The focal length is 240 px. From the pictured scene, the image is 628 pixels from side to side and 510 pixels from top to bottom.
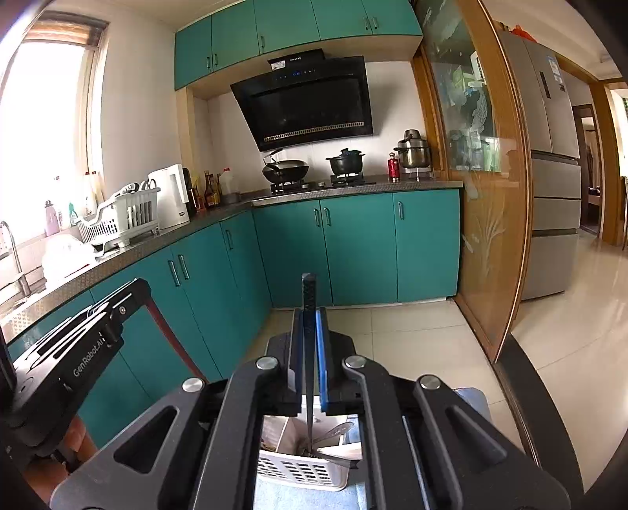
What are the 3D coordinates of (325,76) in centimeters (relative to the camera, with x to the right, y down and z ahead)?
(9.3, -114.7, 124.5)

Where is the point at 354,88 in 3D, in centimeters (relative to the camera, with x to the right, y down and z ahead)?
(28.8, -110.8, 132.3)

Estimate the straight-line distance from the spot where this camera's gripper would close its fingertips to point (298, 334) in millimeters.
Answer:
30

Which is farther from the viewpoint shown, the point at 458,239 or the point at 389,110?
the point at 389,110

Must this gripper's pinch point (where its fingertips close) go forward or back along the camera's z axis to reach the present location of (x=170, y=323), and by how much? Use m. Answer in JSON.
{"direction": "forward", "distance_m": 0.603}

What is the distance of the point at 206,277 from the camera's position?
975mm

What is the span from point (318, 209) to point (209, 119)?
1368mm

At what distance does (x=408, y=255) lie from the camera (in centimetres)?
138.9

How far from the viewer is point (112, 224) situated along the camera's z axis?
0.625 meters

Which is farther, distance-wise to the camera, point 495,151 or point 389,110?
point 389,110

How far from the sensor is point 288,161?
4.923 feet

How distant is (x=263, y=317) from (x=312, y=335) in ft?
4.801

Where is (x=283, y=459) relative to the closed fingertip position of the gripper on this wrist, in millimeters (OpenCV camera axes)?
(-31, 181, 58)

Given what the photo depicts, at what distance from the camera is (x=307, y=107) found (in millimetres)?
1468

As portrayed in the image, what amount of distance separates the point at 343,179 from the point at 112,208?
1.319 m

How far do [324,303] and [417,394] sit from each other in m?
1.559

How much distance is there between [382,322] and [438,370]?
0.499 meters

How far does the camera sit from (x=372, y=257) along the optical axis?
1.433 metres

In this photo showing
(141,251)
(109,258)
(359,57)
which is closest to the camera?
(109,258)

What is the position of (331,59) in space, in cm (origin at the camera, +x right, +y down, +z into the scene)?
(12.7, -121.7, 114.0)

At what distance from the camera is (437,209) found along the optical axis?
1268 mm

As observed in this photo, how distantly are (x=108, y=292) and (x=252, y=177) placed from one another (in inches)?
62.11

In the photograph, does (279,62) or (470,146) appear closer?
(470,146)

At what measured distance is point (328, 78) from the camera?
1268 mm

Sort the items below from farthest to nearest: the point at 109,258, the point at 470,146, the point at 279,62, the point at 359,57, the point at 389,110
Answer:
the point at 389,110
the point at 279,62
the point at 359,57
the point at 470,146
the point at 109,258

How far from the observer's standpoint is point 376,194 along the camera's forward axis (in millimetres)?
1304

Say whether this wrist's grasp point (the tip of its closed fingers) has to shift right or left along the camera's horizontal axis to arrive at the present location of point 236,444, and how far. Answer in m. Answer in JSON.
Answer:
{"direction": "left", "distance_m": 0.019}
